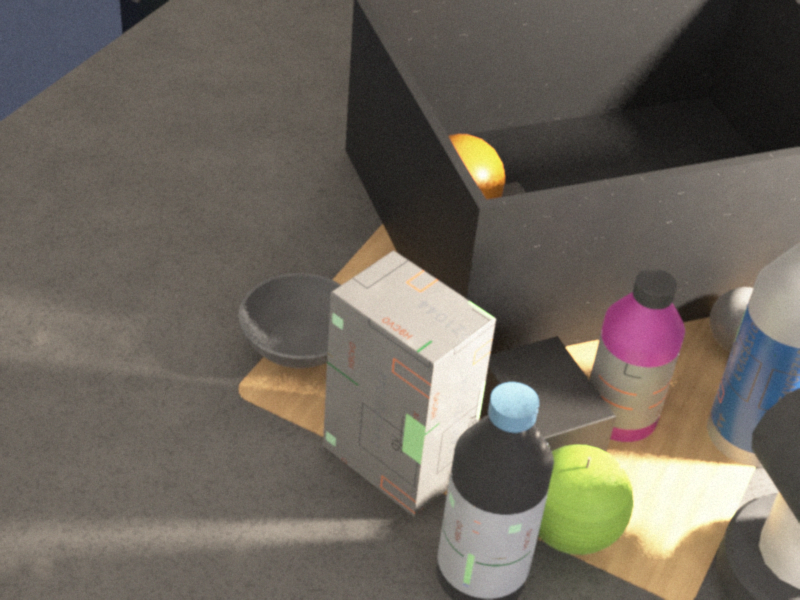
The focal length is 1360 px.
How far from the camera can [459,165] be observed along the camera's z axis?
3.364 ft

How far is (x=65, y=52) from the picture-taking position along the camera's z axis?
9.298ft

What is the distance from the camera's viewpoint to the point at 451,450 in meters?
0.982

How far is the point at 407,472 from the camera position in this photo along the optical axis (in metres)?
0.972

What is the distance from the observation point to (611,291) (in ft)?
3.626

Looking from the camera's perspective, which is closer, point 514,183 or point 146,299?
point 146,299

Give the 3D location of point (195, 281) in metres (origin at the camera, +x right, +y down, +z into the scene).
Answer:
(-0.174, -0.016, 1.161)

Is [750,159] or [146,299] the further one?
[146,299]

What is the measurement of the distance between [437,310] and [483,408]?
164 mm

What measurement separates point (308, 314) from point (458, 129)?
0.296 meters

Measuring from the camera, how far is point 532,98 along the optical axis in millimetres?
1331

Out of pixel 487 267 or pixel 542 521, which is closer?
pixel 542 521

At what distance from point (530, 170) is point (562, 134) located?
0.070m

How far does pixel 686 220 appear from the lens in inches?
42.36

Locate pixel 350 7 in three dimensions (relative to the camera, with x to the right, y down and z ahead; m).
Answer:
(-0.054, -0.321, 1.494)

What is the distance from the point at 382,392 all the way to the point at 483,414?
145 mm

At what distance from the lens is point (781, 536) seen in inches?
36.28
